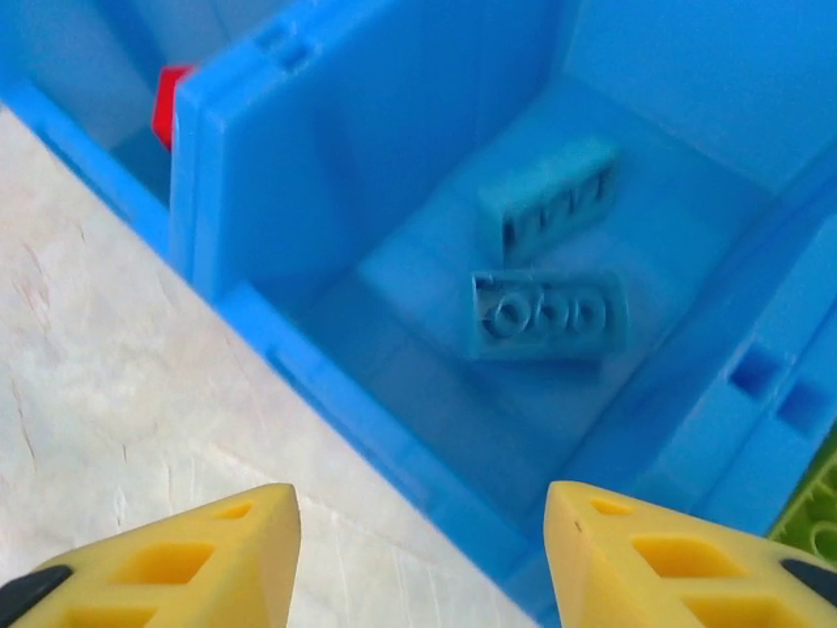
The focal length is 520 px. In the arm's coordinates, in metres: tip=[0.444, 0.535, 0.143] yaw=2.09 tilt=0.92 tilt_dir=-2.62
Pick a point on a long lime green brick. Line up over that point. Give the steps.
Long lime green brick: at (806, 526)
Going straight down, the gripper lands at: (422, 542)
Error right in the picture ≈ 0.126 m
Error up in the picture ≈ 0.001 m
Picture right, in the arm's axes = (cos(yaw), sin(yaw)) = (cos(2.09), sin(2.09)) = (-0.496, 0.868)
Picture up, in the arm's axes = (-sin(yaw), cos(yaw)) = (-0.868, -0.496)
Move = error right × picture right + error up × picture up = 0.126 × (-0.496, 0.868) + 0.001 × (-0.868, -0.496) = (-0.063, 0.109) m
Goal = tip + move = (0.444, 0.535) + (-0.063, 0.109) = (0.381, 0.644) m
Distance to move = √((-0.063)² + 0.109²) = 0.126 m
Lined up to begin with (within 0.02 m)? 0.126 ≥ 0.02, so no
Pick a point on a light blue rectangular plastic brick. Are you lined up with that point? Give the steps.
Light blue rectangular plastic brick: at (563, 192)
Going straight down, the gripper lands at: (422, 542)
Error right in the picture ≈ 0.066 m
Error up in the picture ≈ 0.141 m
Picture right, in the arm's axes = (cos(yaw), sin(yaw)) = (cos(2.09), sin(2.09)) = (-0.496, 0.868)
Picture up, in the arm's axes = (-sin(yaw), cos(yaw)) = (-0.868, -0.496)
Move = error right × picture right + error up × picture up = 0.066 × (-0.496, 0.868) + 0.141 × (-0.868, -0.496) = (-0.155, -0.013) m
Goal = tip + move = (0.444, 0.535) + (-0.155, -0.013) = (0.289, 0.522) m
Distance to move = √((-0.155)² + (-0.013)²) = 0.156 m
Lined up (within 0.02 m)? 0.156 ≥ 0.02, so no
